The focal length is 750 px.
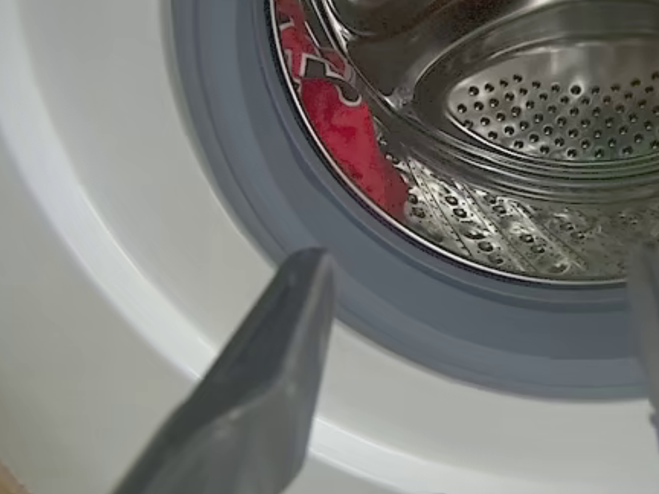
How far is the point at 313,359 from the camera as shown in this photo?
0.333 feet

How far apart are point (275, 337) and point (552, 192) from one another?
2.217ft

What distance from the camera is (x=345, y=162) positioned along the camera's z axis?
0.473m

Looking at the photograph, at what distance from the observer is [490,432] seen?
42.3 centimetres

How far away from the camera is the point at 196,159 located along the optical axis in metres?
0.383

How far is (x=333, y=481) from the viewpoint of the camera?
1.479ft

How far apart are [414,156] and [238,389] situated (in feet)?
2.160

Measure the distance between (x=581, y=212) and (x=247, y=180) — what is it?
17.13 inches

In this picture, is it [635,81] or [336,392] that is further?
[635,81]

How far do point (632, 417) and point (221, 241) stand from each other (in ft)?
0.770

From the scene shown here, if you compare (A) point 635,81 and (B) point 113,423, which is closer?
(B) point 113,423

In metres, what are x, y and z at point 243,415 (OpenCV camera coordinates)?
(-0.009, 0.019, 0.088)

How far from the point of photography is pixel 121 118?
381 millimetres

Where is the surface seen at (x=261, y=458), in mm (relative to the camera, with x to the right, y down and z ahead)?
(-7, 24, 90)

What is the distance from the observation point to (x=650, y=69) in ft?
2.149

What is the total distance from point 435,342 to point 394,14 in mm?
405

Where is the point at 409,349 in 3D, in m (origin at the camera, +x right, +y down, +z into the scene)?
(0.042, 0.055, 0.400)

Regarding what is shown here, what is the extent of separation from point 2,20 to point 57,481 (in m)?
0.310

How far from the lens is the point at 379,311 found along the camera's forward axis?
1.294 ft

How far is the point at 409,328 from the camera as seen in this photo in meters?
0.395

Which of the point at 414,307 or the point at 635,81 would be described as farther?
the point at 635,81
